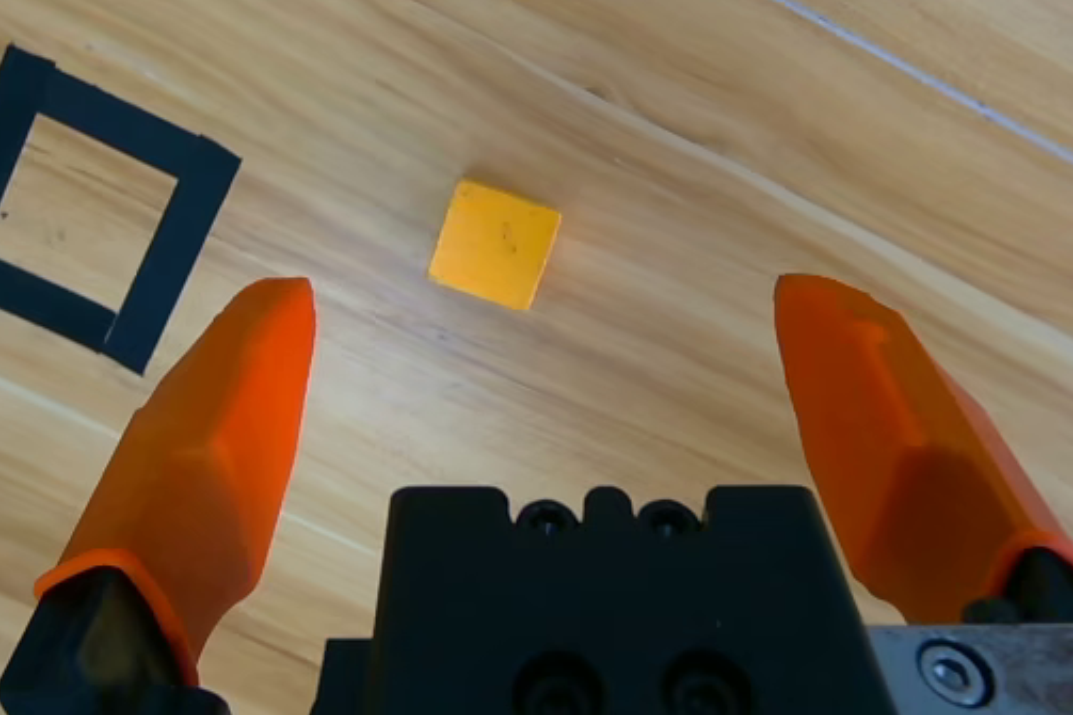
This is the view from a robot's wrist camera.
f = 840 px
[request] If a robot that mixes up left and right were told to grab the one on the left in this view, which of the square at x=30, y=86 or the yellow cube at x=495, y=242 would it grab?
[reply] the yellow cube
[request] If objects were handed over in order from the top of the image to the bottom, which of the square or the yellow cube at x=495, y=242 would be handed over last?
[reply] the yellow cube
[request] To put the square dead centre, is aiming the camera a bit more to the left the correct fix?
[reply] yes
[request] Should a claim that the square takes up less space than the yellow cube at x=495, y=242 be corrected?
[reply] yes
[request] If the square rested centered on top of the yellow cube at x=495, y=242, would it hide the yellow cube at x=495, y=242 from a camera looking straight down?
[reply] yes
